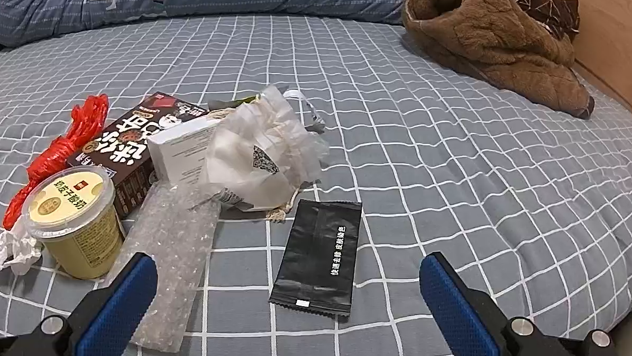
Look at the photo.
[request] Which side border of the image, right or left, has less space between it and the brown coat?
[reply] right
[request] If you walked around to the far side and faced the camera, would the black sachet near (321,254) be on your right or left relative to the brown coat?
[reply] right
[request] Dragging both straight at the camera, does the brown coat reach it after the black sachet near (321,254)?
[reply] yes
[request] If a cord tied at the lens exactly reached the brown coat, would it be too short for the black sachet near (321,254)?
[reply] no
